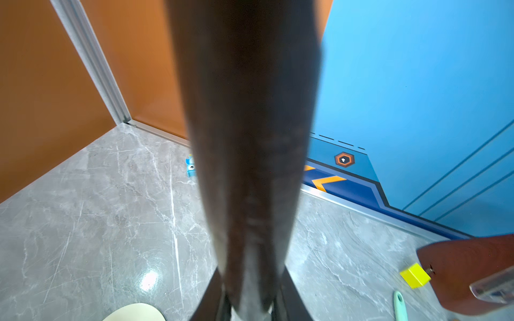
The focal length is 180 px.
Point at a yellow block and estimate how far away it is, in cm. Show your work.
Location: (415, 275)
Endpoints: (407, 282), (423, 269)
Size in the image = √((423 − 407)² + (282 − 269)²) = 21 px
Actual size ≈ 3.9 cm
Distance from the camera = focal length × actual size ÷ size in the image = 180 × 3.9 ÷ 21 = 33.4 cm
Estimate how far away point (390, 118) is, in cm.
35.4
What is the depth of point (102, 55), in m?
0.539
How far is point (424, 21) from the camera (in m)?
0.262
